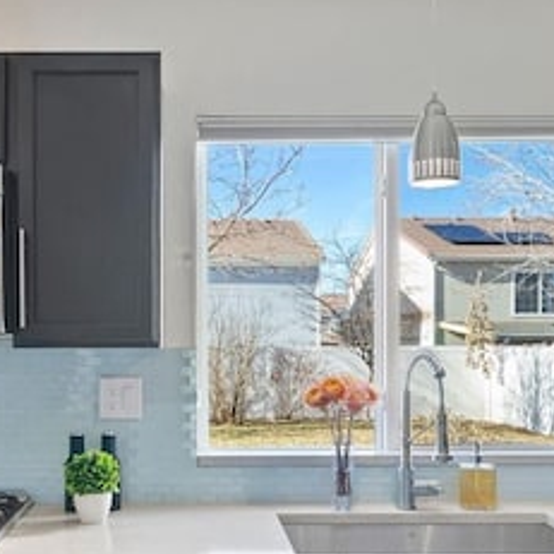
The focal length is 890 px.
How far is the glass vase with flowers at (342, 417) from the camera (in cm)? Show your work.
Opposite edges: (369, 381), (337, 507)
Physical size: about 35.1 cm
Size in the image = sqrt((369 - 337)^2 + (507 - 381)^2) = 130 px
Depth = focal length * physical size / size in the image = 890 * 35.1 / 130 = 240.3 cm
